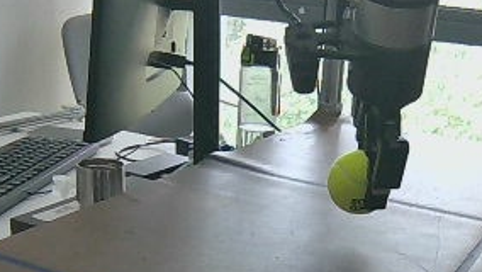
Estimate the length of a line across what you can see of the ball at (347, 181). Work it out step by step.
Real span: about 6.0 cm
Opposite edges: (346, 154), (350, 213)
Span in the image = sqrt((350 - 346)^2 + (213 - 154)^2) = 59 px
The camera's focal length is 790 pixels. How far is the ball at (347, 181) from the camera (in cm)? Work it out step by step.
Distance from the camera = focal length * real span / span in the image = 790 * 6.0 / 59 = 80.3 cm
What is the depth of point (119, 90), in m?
1.04
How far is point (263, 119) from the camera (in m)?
1.34
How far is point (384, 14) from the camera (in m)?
0.66
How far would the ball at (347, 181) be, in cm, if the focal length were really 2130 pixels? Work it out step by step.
Distance from the camera = focal length * real span / span in the image = 2130 * 6.0 / 59 = 216.6 cm
